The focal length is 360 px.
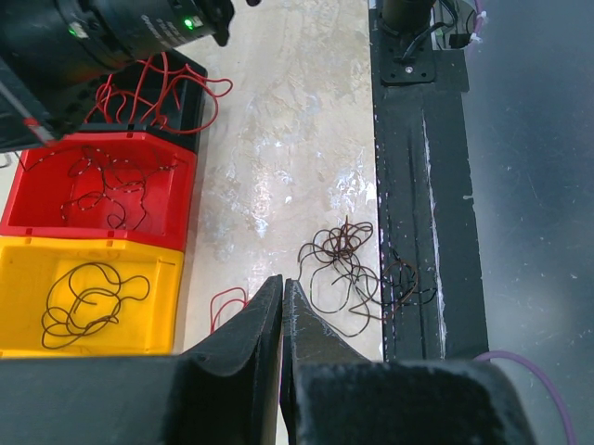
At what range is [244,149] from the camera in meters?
0.467

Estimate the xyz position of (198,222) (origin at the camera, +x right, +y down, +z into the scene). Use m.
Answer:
(-0.129, -0.003, 0.444)

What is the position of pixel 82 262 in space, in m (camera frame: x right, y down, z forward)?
(-0.267, 0.045, 0.433)

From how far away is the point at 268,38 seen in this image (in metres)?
0.512

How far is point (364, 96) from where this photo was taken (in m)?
0.478

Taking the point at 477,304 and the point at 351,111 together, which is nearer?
the point at 477,304

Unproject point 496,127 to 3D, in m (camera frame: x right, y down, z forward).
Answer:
(0.241, -0.122, 0.447)

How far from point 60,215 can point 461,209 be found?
0.484 metres

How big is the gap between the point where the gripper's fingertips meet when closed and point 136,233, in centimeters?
27.6

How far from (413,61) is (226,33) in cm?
33.0

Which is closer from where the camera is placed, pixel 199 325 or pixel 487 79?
pixel 199 325

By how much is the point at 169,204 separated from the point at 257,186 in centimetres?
10.8

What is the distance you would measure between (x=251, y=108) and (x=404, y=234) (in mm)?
258

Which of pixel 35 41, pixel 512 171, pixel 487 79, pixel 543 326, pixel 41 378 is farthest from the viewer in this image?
pixel 487 79

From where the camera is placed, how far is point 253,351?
3.01 inches

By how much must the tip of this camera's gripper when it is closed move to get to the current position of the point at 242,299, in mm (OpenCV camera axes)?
(-61, 61, 268)

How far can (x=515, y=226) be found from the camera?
0.413m

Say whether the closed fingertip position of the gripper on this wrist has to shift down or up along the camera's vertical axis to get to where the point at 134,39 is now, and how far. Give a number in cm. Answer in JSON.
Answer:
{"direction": "up", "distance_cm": 12.6}

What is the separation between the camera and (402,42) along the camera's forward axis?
483 mm

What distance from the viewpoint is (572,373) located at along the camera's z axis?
1.216 ft

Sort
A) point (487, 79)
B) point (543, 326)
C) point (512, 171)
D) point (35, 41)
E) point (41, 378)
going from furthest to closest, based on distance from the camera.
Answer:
point (487, 79) → point (512, 171) → point (543, 326) → point (35, 41) → point (41, 378)

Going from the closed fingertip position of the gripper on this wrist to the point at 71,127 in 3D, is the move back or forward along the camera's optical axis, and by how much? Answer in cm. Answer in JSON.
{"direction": "forward", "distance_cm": 8.1}

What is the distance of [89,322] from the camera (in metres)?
0.412

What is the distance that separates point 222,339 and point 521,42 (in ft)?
1.866

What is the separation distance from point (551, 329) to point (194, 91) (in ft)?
1.624

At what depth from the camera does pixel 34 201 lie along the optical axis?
403 mm

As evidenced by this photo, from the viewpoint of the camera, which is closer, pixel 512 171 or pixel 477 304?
pixel 477 304
